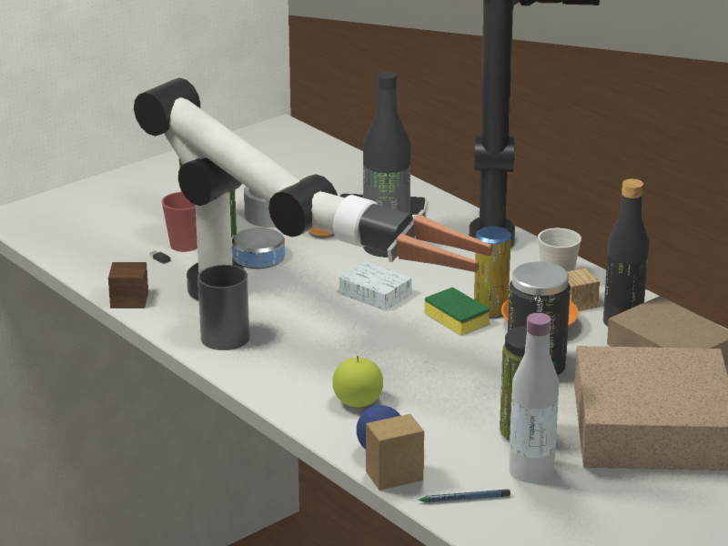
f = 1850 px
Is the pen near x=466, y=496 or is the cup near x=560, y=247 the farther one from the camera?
The cup.
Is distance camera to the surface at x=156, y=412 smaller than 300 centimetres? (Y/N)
N.
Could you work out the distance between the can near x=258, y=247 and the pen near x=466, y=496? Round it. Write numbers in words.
Seventy-one centimetres.
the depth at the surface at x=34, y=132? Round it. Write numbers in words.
Three hundred sixteen centimetres.
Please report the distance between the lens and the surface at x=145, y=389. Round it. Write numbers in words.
Three hundred fifty-four centimetres.
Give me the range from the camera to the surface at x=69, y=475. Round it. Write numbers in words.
Three hundred forty-nine centimetres.
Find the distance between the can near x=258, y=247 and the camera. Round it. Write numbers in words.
Two hundred ninety-five centimetres.
